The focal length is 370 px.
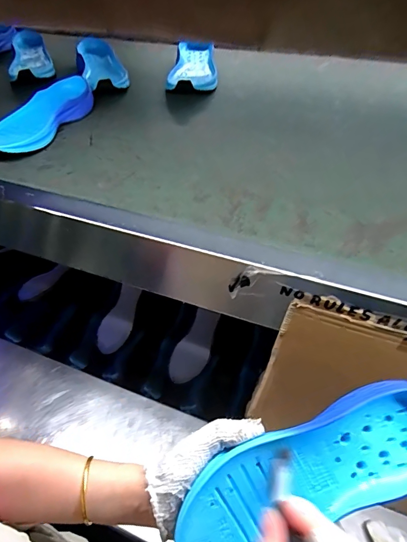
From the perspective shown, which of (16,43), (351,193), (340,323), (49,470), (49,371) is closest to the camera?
(49,470)

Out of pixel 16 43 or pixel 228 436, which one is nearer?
pixel 228 436

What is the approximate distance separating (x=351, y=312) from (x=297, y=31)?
0.299 metres

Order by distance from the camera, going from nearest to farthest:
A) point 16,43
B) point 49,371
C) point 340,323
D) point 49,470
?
point 49,470
point 340,323
point 49,371
point 16,43

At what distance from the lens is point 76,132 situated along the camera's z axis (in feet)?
2.118

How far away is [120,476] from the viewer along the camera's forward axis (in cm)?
32.8

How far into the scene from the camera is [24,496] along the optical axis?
30.1cm

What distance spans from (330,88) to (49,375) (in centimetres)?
82.3

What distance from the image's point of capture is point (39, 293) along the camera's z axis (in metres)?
0.830

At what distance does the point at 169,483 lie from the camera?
31.2 centimetres

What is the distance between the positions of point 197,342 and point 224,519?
1.844 feet

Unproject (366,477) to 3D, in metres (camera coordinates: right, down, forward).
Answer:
(0.132, 0.178, 0.334)

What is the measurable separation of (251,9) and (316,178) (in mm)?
396

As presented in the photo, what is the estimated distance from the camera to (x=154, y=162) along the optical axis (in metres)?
0.590

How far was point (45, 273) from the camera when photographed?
90.4 centimetres

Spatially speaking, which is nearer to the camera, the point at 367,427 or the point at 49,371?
the point at 367,427

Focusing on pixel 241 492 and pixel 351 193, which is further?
pixel 351 193

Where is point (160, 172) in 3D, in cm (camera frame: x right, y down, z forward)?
(-7.3, -14.4, 57.0)

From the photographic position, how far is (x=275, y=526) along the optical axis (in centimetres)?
25.2

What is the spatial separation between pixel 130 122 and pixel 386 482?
0.648 metres

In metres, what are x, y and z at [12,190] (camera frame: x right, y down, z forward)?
(-0.276, -0.115, 0.496)

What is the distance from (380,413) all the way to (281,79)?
719mm

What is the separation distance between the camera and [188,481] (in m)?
0.315
